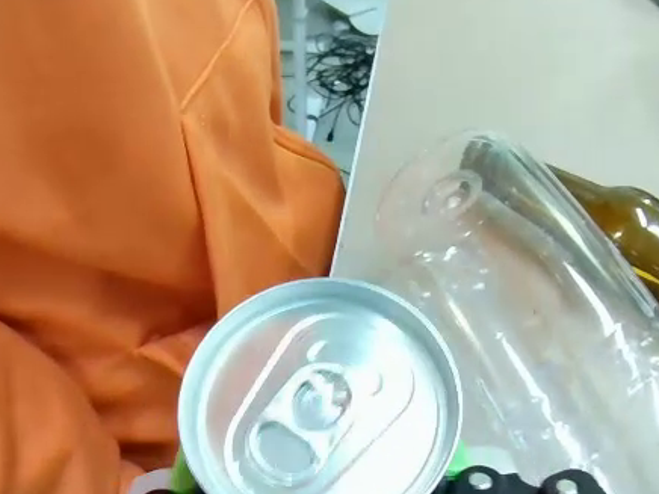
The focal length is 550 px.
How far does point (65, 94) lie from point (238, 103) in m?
0.09

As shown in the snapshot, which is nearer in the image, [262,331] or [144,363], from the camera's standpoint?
[262,331]

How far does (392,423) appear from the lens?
10.3cm

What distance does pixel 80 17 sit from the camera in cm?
15.3

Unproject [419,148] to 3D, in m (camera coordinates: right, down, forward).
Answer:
(0.056, -0.061, 0.334)

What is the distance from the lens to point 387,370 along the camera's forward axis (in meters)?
0.11

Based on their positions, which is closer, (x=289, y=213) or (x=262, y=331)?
(x=262, y=331)

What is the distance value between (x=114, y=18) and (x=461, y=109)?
0.847 feet

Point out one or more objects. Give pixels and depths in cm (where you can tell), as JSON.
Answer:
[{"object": "small blue-and-white metal drink can", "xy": [321, 414], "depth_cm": 10.4}, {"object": "large clear plastic bottle", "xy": [566, 363]}]

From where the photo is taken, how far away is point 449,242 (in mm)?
283

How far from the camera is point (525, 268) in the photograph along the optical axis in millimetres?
248

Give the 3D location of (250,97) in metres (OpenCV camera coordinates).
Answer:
(-0.037, -0.072, 0.253)

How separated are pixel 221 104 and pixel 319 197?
3.92 inches

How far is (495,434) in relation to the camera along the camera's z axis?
0.22 m

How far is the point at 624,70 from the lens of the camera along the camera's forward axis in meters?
0.41

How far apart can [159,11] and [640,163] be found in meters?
0.32

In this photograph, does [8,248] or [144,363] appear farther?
[144,363]

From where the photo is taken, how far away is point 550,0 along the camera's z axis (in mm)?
490
